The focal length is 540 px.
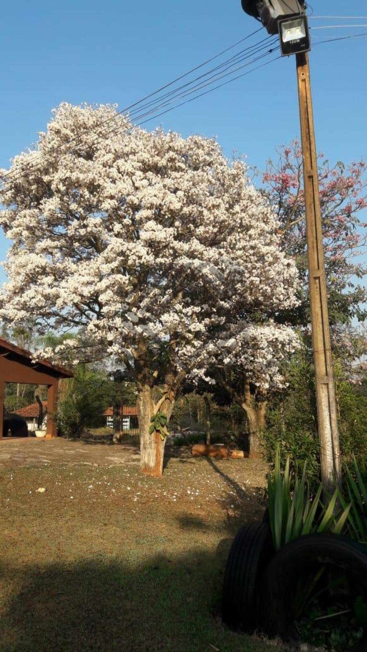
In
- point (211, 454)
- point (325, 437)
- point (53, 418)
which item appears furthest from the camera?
point (53, 418)

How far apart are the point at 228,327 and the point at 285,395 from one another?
13.4ft

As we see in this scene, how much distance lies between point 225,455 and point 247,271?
407 inches

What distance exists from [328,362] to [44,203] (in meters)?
11.4

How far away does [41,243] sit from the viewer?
15062mm

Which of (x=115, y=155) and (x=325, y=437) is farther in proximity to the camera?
(x=115, y=155)

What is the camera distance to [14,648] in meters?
4.79

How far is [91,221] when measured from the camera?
14492 millimetres

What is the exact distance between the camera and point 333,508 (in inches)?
248

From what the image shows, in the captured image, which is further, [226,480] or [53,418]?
[53,418]

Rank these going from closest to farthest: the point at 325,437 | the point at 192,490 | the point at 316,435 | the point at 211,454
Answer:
the point at 325,437, the point at 316,435, the point at 192,490, the point at 211,454

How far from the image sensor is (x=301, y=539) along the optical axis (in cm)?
525

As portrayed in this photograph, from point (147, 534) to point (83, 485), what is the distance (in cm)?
475

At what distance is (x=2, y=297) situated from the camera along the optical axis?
1531cm

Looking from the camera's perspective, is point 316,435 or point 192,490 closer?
point 316,435

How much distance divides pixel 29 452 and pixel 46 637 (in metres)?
16.0

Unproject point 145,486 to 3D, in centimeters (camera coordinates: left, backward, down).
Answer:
(99, -1404, 419)

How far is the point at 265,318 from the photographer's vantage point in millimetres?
20469

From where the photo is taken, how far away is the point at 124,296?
14633 millimetres

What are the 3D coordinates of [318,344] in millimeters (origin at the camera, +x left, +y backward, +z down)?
(-1758, -7035, 238)

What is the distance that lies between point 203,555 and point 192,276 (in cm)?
878

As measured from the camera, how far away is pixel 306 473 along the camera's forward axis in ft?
26.9

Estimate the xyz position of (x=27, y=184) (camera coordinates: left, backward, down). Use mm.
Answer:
(4760, -16422, -4306)
